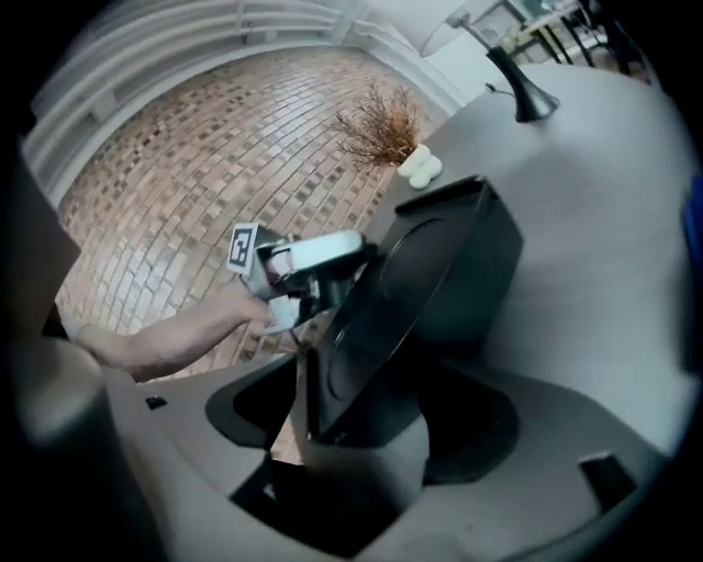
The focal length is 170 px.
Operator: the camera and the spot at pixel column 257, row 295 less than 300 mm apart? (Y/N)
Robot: Y
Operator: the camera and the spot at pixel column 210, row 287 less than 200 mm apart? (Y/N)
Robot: N
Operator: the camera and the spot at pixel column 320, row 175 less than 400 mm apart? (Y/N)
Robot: N
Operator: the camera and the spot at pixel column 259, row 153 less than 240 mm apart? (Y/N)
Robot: N
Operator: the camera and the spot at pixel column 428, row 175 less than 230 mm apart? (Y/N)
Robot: N
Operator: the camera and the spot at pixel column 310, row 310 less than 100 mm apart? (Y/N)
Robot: N
